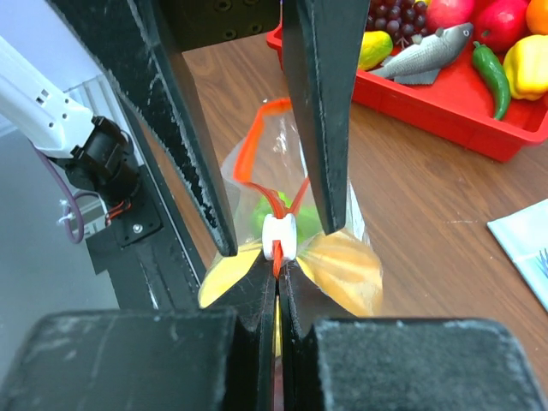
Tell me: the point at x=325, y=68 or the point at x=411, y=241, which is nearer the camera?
The point at x=325, y=68.
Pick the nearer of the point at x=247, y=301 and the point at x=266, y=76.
The point at x=247, y=301.
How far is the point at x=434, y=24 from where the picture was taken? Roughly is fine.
Around 57 cm.
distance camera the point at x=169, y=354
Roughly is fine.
Around 3 cm.
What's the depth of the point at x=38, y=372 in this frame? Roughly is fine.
Around 3 cm.
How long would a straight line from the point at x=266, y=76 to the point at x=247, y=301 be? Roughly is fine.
Around 60 cm.
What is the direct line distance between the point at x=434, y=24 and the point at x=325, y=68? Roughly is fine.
Around 62 cm.
